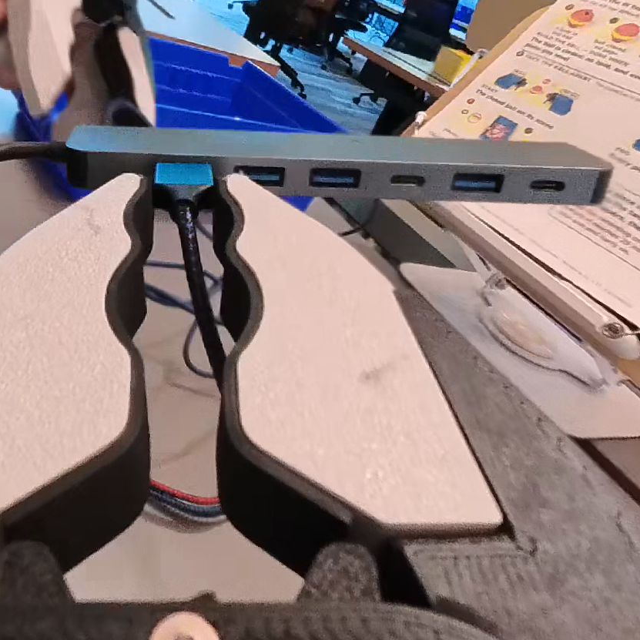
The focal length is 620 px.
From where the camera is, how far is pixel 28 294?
0.09 m

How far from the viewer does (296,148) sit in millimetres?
151

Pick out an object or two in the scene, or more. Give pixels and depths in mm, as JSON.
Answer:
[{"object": "blue bin", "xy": [212, 90], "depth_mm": 706}, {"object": "grey hub", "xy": [365, 158], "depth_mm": 153}, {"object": "teal USB plug", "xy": [185, 172], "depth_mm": 139}]

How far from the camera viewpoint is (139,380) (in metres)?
0.08

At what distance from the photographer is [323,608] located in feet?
0.20

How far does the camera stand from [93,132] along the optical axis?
14.6 centimetres

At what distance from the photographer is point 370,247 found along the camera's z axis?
69.1 cm
